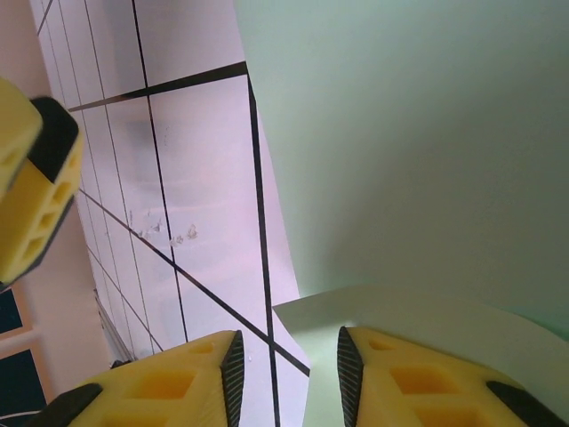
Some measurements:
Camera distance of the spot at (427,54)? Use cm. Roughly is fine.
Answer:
~6 cm
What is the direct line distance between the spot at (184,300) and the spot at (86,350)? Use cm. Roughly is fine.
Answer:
~56 cm
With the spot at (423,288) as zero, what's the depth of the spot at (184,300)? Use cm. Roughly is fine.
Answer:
~14 cm
